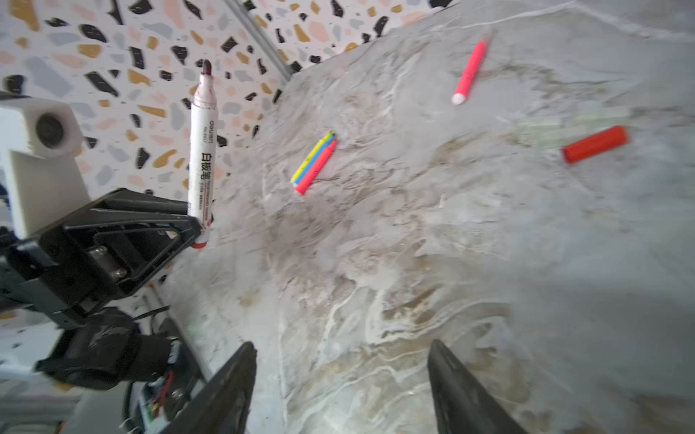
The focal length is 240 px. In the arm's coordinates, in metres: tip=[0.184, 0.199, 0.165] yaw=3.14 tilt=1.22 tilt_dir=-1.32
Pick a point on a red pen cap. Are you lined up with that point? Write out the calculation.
Red pen cap: at (596, 145)
Spot straight below the gripper: (449, 387)
Error right in the picture: about 0.168 m
Error up in the picture: about 0.149 m
Picture right, in the arm's axes = (cos(yaw), sin(yaw)) = (cos(3.14), sin(3.14)) = (-1.000, 0.002)
Picture up, in the arm's axes = (-sin(yaw), cos(yaw)) = (-0.002, -1.000)
Move = error right * picture right + error up * picture up = 0.168 * (-1.000, 0.002) + 0.149 * (-0.002, -1.000) = (-0.168, -0.149) m
Target = tip + move = (0.184, 0.199) + (-0.168, -0.149) = (0.016, 0.050) m
Length of the move = sqrt((-0.168)^2 + (-0.149)^2) = 0.225 m
Lined up (within 0.02 m)? 0.225 >= 0.02, so no
